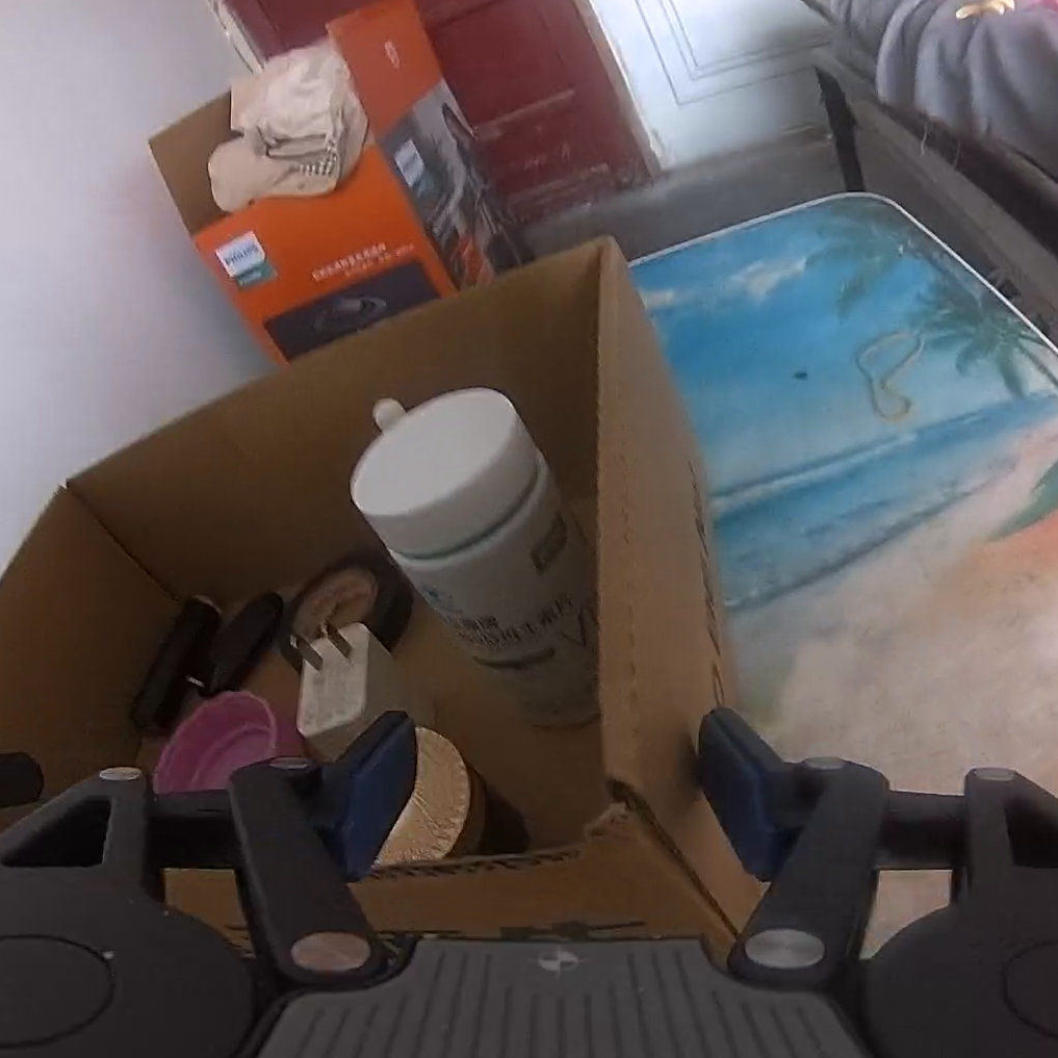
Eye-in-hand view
the white pill bottle span: 112 millimetres.
dist the white pill bottle at <458, 492> to the box at <417, 224>: 1101 millimetres.
depth of the purple lid: 284 millimetres.
the white pill bottle width estimate: 46 millimetres.
the box at <417, 224> depth value: 1154 millimetres.
